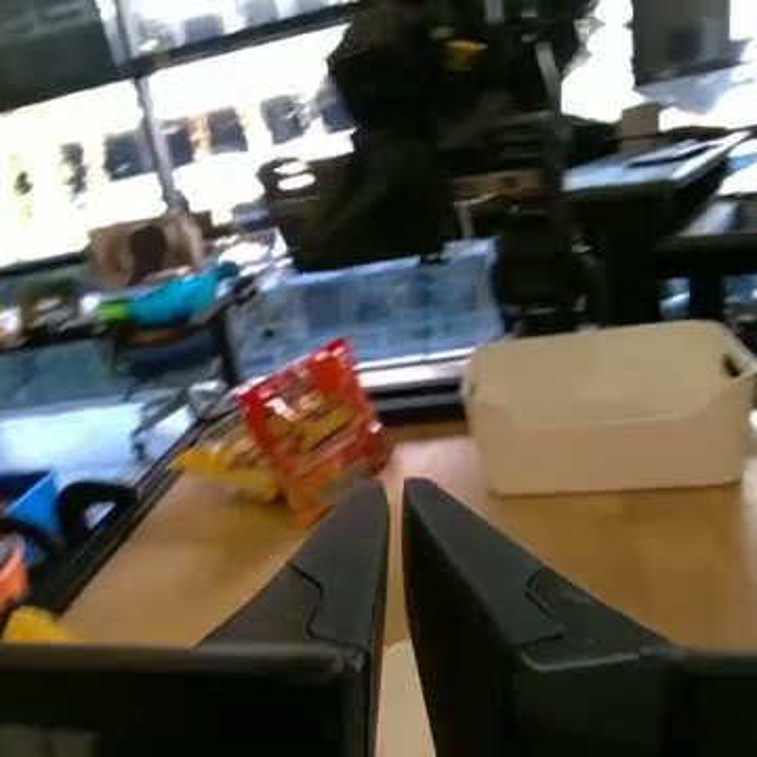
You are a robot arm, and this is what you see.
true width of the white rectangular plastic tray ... 0.186 metres
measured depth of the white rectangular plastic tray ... 0.465 metres
